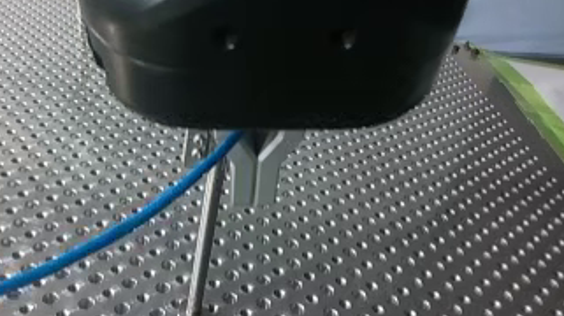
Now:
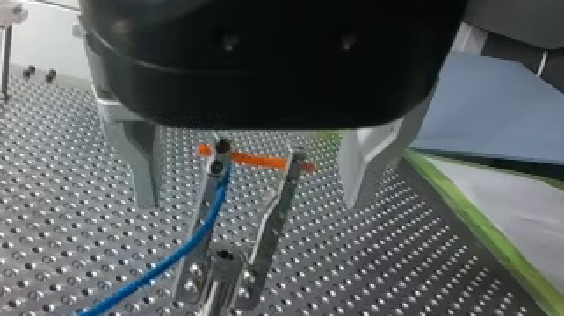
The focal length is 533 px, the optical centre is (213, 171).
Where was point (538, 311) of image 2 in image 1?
out of view
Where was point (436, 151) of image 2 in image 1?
[523, 56]
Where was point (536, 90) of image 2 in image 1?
out of view
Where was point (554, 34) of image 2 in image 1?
out of view
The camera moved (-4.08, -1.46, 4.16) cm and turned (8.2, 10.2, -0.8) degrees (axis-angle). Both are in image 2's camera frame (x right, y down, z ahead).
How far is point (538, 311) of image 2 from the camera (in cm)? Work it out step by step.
Same point in image 1: out of view, so can't triangulate
Depth by eye ≈ 45.8 cm
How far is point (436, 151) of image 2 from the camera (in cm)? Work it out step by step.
Same point in image 1: (523, 56)
Lens distortion: small
Corrected for the turn = (523, 56) rotated by (-8.2, -10.2, 0.8) degrees = (403, 143)
Shift in x = 403 - 436 = -33 px
Pixels from centre = 403 - 213 = 190 px
Depth = (focal length × move right - pixels from centre × move ahead) / shift = (533 × (-4.08) - 190 × 4.16) / (-33) = (-2174.64 - 790.4) / (-33) = -2965.04 / (-33) = 89.8 cm
